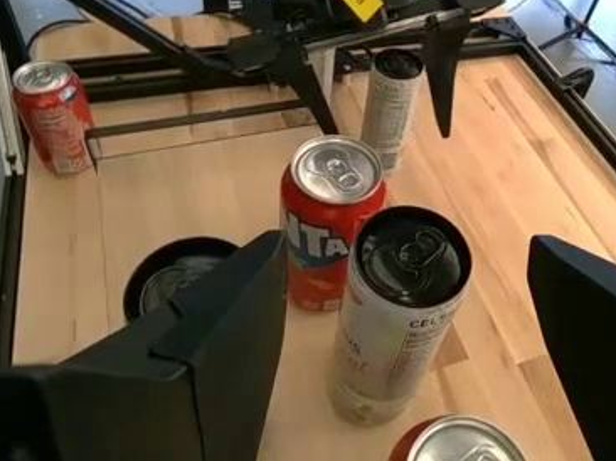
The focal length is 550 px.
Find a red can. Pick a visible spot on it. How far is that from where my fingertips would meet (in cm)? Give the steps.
Where the fingertips would meet: at (424, 252), depth: about 10.9 cm
Red can: at (51, 120), depth: about 56.1 cm
Ahead = object depth - fingertip depth = 56.1 - 10.9 = 45.2 cm
Right of the fingertips: about -34.2 cm
Down from the fingertips: about -5.9 cm
Straight-line distance = sqrt(ahead^2 + right^2 + down^2) = sqrt(45.2^2 + (-34.2)^2 + (-5.9)^2) = 57.0 cm
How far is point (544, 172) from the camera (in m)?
0.73
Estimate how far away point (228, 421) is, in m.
0.07
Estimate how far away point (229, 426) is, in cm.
7.1
